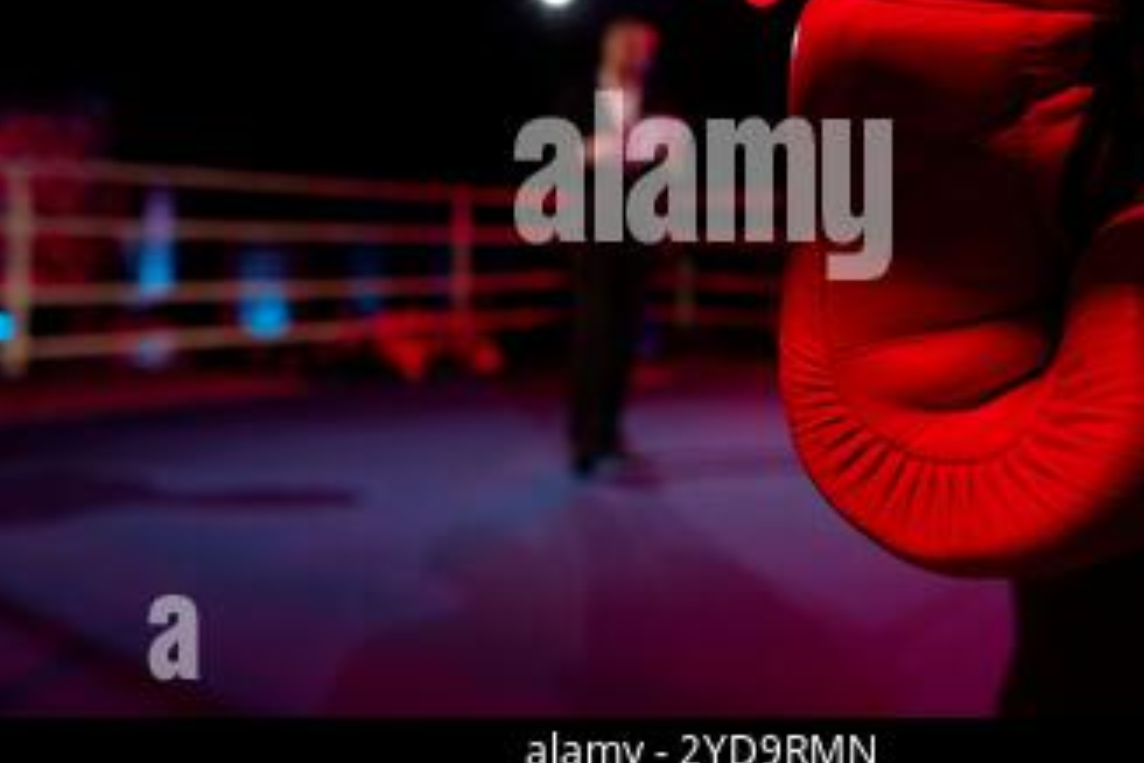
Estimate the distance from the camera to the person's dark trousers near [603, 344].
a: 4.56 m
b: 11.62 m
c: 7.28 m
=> a
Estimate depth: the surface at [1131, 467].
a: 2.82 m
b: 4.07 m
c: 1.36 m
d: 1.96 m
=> c
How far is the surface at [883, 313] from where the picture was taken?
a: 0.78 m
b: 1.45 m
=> b
